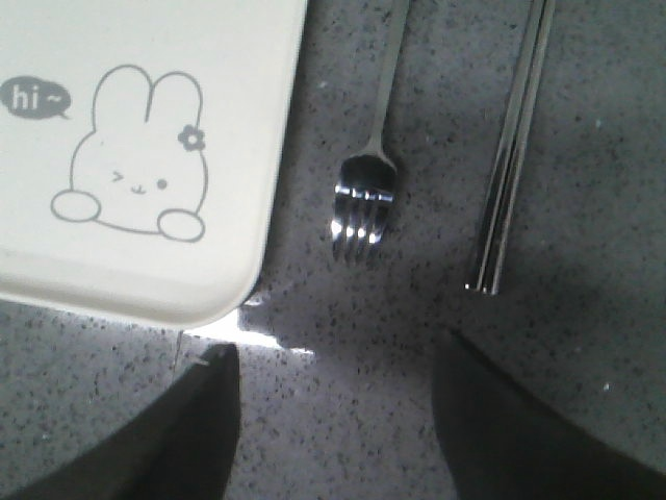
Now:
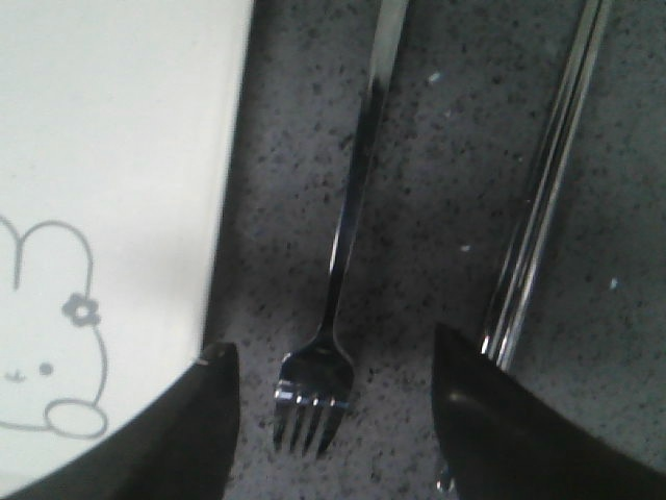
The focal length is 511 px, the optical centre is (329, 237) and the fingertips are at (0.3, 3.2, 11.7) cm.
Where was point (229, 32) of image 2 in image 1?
out of view
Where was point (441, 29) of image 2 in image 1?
out of view
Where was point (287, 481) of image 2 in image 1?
[342, 289]
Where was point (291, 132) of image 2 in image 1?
[347, 10]
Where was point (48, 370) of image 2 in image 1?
[163, 185]
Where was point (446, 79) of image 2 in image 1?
out of view
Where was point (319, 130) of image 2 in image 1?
[367, 8]
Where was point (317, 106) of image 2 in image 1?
out of view
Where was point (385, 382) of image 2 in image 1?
[420, 204]
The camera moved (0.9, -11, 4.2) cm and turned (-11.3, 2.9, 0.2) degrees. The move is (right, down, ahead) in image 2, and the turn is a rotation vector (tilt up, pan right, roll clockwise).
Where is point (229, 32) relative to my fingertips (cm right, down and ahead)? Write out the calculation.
In image 1: out of view, so can't triangulate
Depth by eye ≈ 15.3 cm
Right of the camera = (x − centre x) × depth / focal length = (229 − 329) × 15.3 / 511 = -3.0 cm
Down from the camera = (y − centre y) × depth / focal length = (32 − 237) × 15.3 / 511 = -6.1 cm
From the fingertips = (right, down, depth) − fingertips = (-3.0, -6.1, 15.3) − (0.3, 3.2, 11.7) = (-3.3, -9.3, 3.6) cm
Between the fingers? no
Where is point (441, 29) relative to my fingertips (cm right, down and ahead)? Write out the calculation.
In image 1: out of view, so can't triangulate
Depth by eye ≈ 15.9 cm
Right of the camera = (x − centre x) × depth / focal length = (441 − 329) × 15.9 / 511 = 3.5 cm
Down from the camera = (y − centre y) × depth / focal length = (29 − 237) × 15.9 / 511 = -6.5 cm
From the fingertips = (right, down, depth) − fingertips = (3.5, -6.5, 15.9) − (0.3, 3.2, 11.7) = (3.2, -9.7, 4.2) cm
Between the fingers? no
